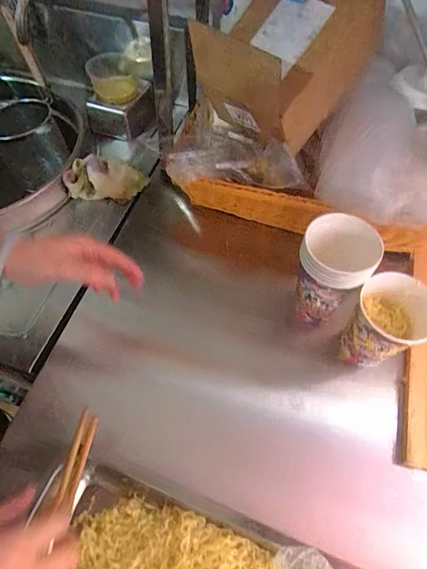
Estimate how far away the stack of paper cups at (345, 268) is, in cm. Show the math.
Endpoints: (325, 213), (325, 320)
Actual size ~ 13.9 cm
Apparent size = 320 - 213 = 107 px
Focal length ~ 360 px
Distance from the camera = focal length * actual size / apparent size = 360 * 13.9 / 107 = 46.8 cm
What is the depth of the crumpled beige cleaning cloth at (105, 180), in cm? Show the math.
Endpoints: (62, 177), (148, 178)
Actual size ~ 14.9 cm
Apparent size = sqrt((148 - 62)**2 + (178 - 177)**2) = 86 px
Distance from the camera = focal length * actual size / apparent size = 360 * 14.9 / 86 = 62.4 cm
